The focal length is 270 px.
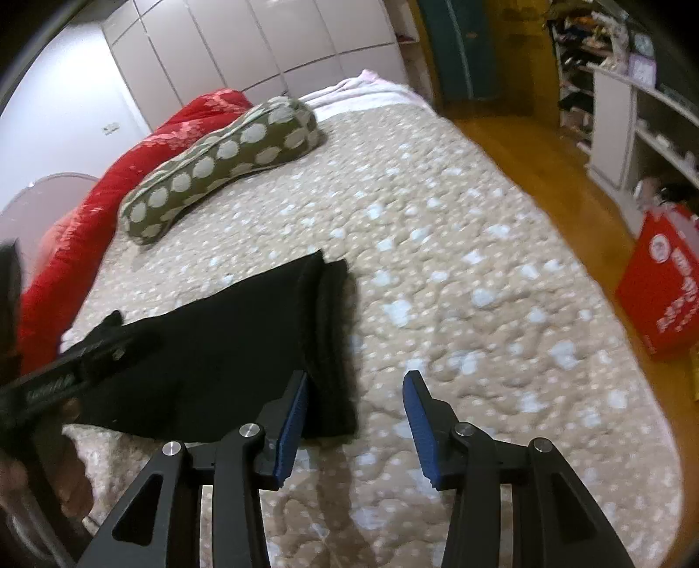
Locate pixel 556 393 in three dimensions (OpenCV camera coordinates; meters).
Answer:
(0.101, 0.041, 0.100)

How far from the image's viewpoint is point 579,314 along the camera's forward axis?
0.384 feet

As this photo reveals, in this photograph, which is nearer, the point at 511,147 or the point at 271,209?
the point at 271,209

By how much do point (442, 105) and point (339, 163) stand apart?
260.6cm

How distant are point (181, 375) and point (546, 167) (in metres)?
1.810

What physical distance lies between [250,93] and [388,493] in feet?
7.501

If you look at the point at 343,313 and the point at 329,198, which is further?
the point at 329,198

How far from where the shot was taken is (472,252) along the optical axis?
0.161 m

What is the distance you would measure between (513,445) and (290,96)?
2209 mm

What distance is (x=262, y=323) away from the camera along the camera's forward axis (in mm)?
154

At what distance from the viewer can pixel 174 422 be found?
0.143 m

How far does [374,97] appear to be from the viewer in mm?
622

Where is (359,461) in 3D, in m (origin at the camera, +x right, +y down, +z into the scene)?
(0.004, 0.070, 0.112)

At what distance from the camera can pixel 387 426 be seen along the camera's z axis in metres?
0.119

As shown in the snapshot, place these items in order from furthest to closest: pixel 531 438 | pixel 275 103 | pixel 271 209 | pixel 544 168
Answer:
pixel 544 168, pixel 275 103, pixel 271 209, pixel 531 438

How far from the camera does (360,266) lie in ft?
0.597

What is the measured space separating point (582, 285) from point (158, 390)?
0.976 ft

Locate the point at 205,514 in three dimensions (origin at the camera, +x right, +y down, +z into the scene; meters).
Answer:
(-0.085, 0.120, 0.107)

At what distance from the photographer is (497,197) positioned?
0.619 ft

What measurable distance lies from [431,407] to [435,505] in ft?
0.165

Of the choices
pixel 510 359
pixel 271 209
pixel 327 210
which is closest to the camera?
pixel 510 359

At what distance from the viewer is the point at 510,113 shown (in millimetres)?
1732

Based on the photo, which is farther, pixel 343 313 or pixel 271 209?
pixel 271 209
